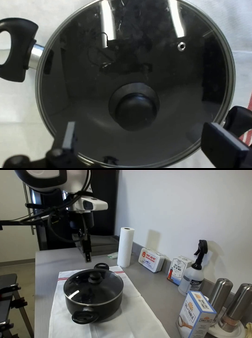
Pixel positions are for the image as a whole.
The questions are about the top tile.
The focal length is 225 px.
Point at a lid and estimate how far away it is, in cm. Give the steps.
Position in the image: (84, 85)
Edge pixels: (36, 83), (234, 83)
Size in the image = 234 − 36 = 198 px
Actual size ≈ 24.6 cm
Distance = focal length × actual size ÷ size in the image = 225 × 24.6 ÷ 198 = 28.0 cm
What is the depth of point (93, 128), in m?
0.303
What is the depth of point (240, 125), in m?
0.302
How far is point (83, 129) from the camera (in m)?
0.305
